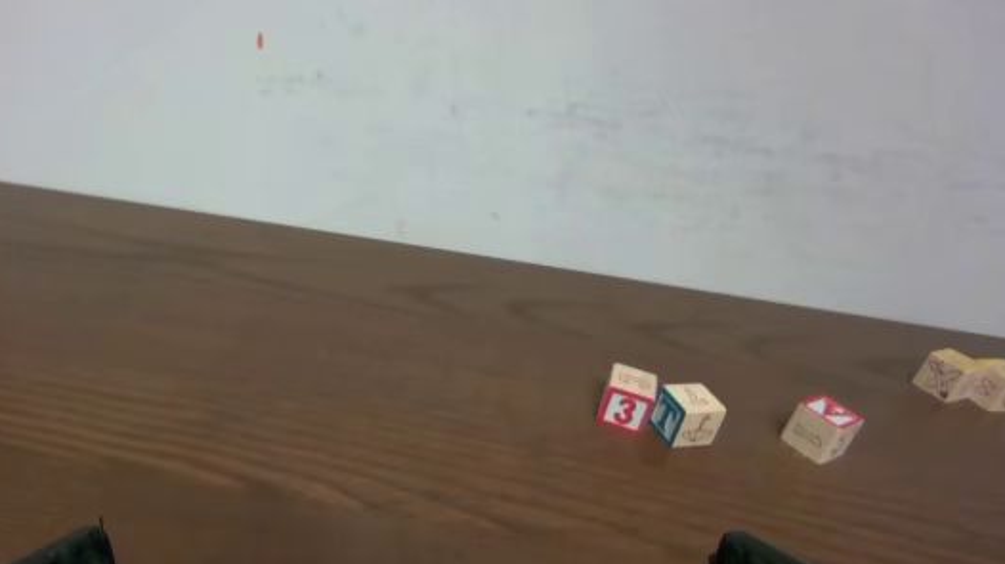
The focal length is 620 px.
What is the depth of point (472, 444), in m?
0.372
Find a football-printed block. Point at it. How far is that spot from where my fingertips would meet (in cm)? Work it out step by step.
Where the fingertips would meet: pixel (406, 563), depth: about 9.5 cm
Football-printed block: pixel (627, 402), depth: about 38.9 cm
Ahead = object depth - fingertip depth = 38.9 - 9.5 = 29.4 cm
Right of the fingertips: about 13.6 cm
Down from the fingertips: about 0.3 cm
Total distance = sqrt(ahead^2 + right^2 + down^2) = sqrt(29.4^2 + 13.6^2 + 0.3^2) = 32.4 cm
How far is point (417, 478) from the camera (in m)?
0.342
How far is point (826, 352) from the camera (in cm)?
52.7
